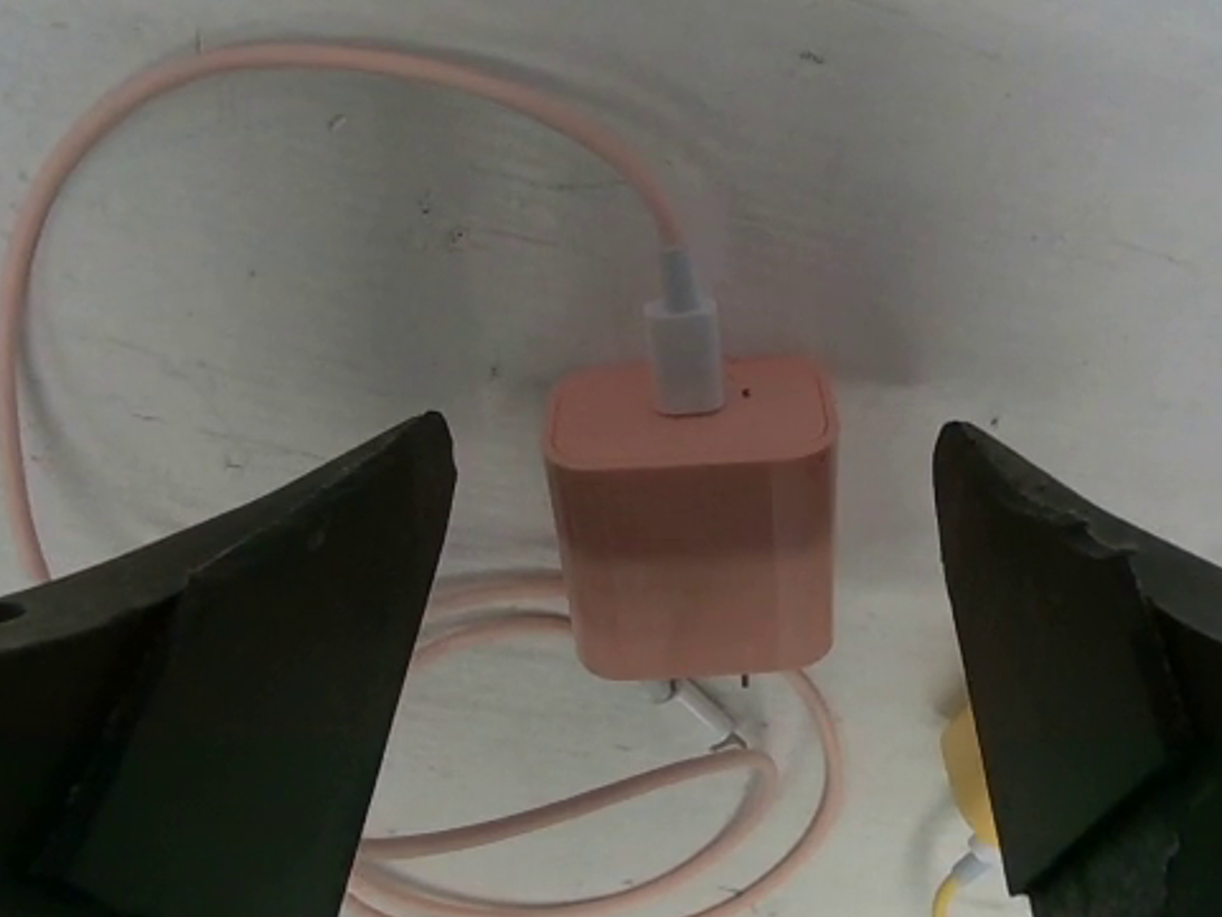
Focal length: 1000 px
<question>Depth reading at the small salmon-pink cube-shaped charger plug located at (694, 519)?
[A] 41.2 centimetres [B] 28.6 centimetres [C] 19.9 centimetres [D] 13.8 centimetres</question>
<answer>[D] 13.8 centimetres</answer>
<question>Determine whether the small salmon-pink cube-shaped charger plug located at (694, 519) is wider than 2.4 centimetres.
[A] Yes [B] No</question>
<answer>[A] Yes</answer>
